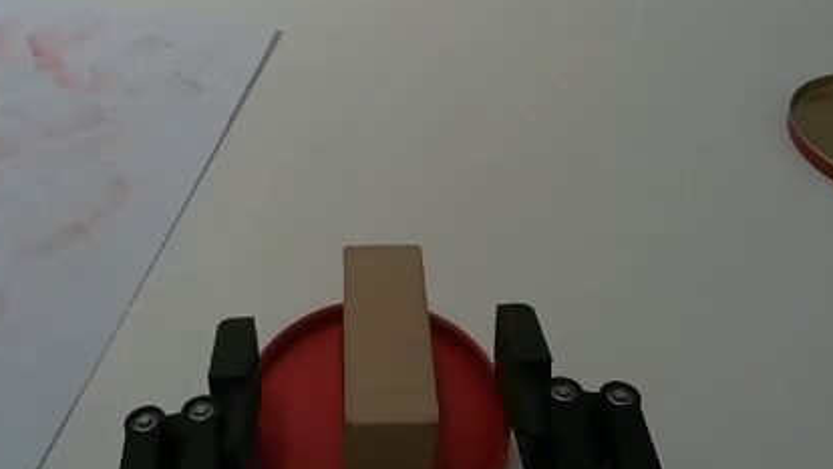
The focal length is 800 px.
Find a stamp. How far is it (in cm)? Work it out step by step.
Pixel: (387, 363)
Edge pixels: (345, 371), (434, 370)
Apparent size = √((434 − 345)² + (371 − 370)²) = 89 px
Real size ≈ 1.7 cm
Distance = focal length × real size ÷ apparent size = 800 × 1.7 ÷ 89 = 15.3 cm
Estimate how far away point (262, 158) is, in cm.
26.5
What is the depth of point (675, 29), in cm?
32.1
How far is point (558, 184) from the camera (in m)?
0.26
